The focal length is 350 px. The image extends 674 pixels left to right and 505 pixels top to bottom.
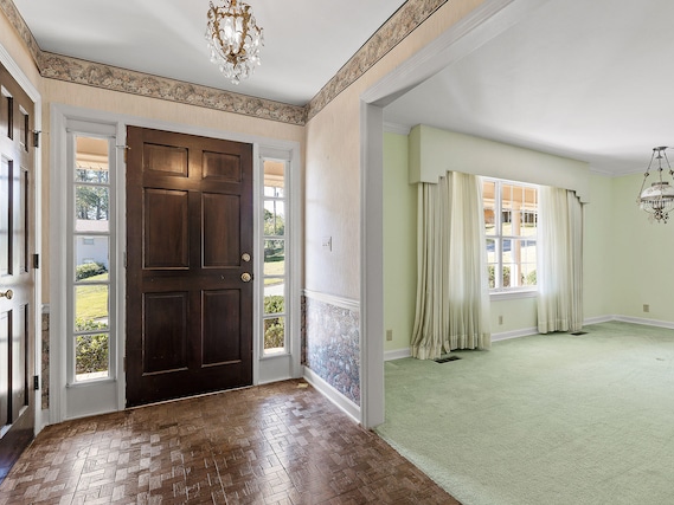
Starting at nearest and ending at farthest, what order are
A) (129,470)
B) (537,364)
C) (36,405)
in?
(129,470) → (36,405) → (537,364)

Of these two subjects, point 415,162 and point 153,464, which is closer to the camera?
point 153,464

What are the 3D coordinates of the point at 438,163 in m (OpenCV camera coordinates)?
(1.22, -1.07, 4.16)

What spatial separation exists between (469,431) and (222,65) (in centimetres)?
269

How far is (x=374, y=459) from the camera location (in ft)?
6.82

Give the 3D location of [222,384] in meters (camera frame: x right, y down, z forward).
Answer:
(-1.03, 1.18, 3.12)

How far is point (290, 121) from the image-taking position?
3.44m

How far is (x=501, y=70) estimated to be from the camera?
2810 millimetres

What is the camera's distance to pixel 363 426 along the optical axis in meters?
2.46

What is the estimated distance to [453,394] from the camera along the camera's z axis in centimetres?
301

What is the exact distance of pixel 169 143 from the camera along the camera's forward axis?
2.95 metres

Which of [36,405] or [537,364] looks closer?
[36,405]

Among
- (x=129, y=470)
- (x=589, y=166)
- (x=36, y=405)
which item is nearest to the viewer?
(x=129, y=470)

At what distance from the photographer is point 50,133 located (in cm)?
256

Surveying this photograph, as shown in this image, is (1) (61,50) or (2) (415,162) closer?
(1) (61,50)

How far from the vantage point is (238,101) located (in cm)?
321

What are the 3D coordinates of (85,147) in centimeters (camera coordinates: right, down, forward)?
(-197, -83, 276)

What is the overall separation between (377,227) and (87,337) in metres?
2.41

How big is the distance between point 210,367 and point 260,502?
5.10 feet

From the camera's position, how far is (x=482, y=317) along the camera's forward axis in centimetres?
441

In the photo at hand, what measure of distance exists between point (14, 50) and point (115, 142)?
0.80 m

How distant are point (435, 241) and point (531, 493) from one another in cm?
275

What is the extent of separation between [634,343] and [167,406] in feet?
18.8
